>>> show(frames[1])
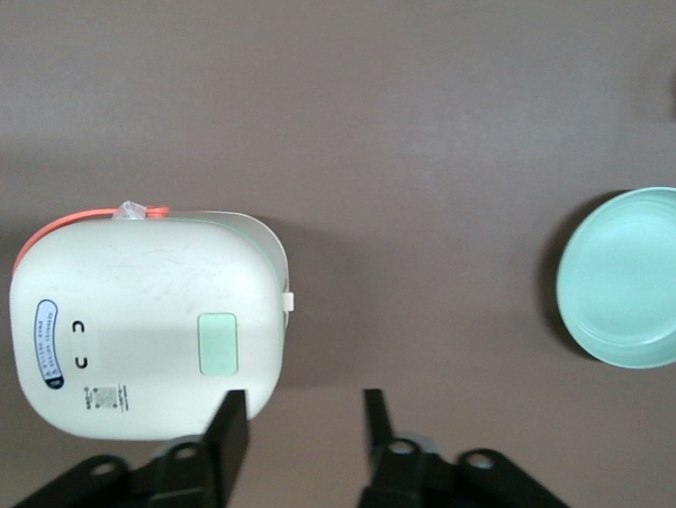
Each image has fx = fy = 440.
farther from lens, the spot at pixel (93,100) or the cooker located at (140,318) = the spot at pixel (93,100)
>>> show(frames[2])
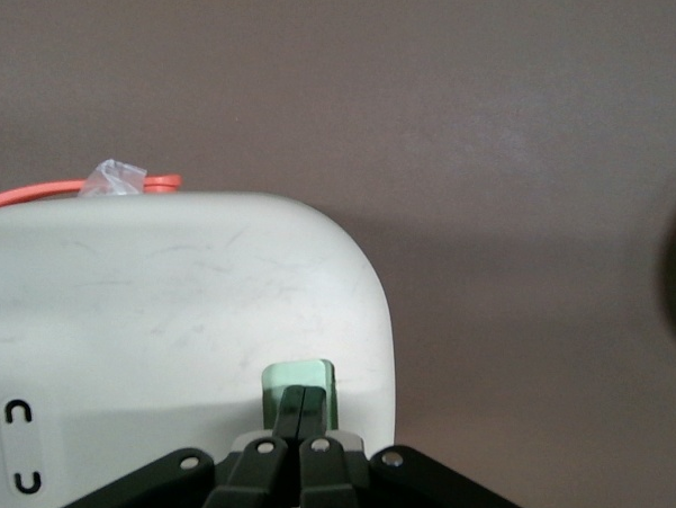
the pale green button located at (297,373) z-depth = 153 millimeters
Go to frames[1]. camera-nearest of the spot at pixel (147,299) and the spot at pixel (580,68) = the spot at pixel (147,299)
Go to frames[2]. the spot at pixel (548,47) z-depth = 330 millimeters
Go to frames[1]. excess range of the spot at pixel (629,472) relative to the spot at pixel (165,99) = 84 millimeters
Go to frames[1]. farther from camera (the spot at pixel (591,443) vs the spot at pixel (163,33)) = the spot at pixel (591,443)
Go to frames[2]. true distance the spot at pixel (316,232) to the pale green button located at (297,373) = 50 millimeters
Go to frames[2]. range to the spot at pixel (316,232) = 155 millimeters
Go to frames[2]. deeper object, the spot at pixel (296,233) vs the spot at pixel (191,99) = the spot at pixel (191,99)
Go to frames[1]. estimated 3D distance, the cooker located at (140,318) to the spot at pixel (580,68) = 480 millimeters
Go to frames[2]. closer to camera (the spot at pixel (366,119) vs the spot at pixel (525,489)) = the spot at pixel (366,119)
